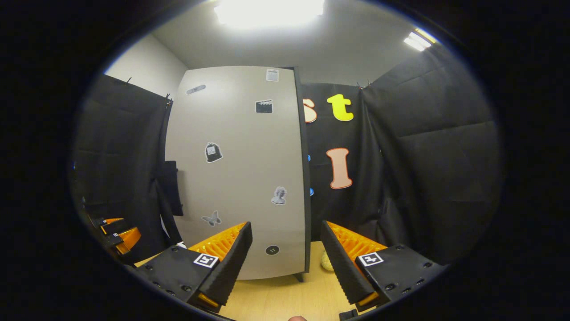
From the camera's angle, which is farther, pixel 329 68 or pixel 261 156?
pixel 329 68

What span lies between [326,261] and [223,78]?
2.646 feet

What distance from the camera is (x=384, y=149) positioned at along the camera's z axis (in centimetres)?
78.0

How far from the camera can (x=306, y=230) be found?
34.6 cm

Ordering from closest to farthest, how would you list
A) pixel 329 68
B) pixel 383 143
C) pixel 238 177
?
pixel 238 177 < pixel 383 143 < pixel 329 68

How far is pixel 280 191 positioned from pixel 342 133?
0.78m

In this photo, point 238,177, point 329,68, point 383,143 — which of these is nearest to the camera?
point 238,177

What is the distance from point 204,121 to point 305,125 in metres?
0.25

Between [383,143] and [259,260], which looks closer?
[259,260]

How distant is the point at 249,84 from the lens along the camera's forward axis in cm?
31.7

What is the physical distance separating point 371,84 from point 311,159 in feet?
2.77

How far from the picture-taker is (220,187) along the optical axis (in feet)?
0.95

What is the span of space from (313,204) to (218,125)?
78.9 centimetres

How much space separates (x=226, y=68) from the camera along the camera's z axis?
0.968 ft

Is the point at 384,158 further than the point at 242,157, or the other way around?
the point at 384,158

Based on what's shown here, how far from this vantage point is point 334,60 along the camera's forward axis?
100.5cm

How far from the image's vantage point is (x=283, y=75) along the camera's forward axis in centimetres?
34.9

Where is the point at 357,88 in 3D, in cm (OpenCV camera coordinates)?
(60.6, -72.6, 95.5)

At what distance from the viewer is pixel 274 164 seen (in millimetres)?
334

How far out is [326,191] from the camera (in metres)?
0.89

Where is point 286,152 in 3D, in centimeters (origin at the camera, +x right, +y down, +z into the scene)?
(0.0, -3.0, 34.2)

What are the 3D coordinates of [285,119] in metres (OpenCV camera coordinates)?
(-0.002, -0.126, 0.343)

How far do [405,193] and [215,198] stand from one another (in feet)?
3.04
